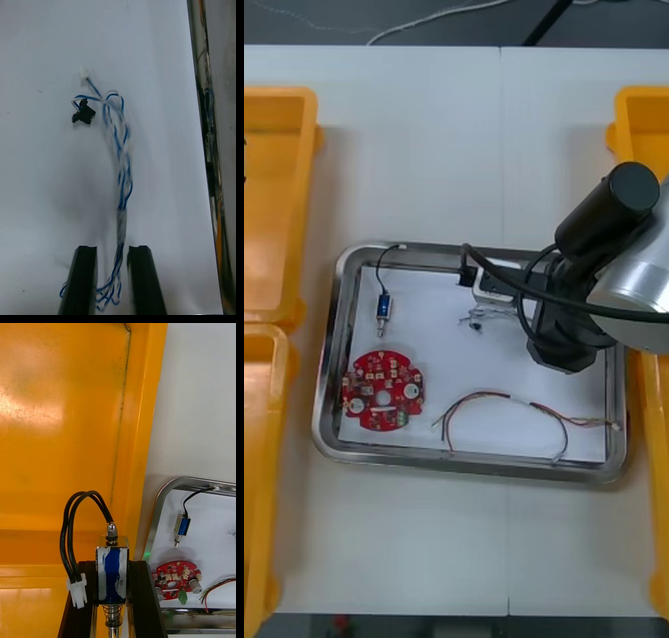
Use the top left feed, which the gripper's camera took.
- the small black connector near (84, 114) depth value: 0.113 m
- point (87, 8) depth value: 0.104 m
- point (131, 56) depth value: 0.109 m
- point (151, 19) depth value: 0.106 m
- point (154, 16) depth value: 0.106 m
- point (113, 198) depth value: 0.123 m
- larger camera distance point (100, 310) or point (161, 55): point (100, 310)
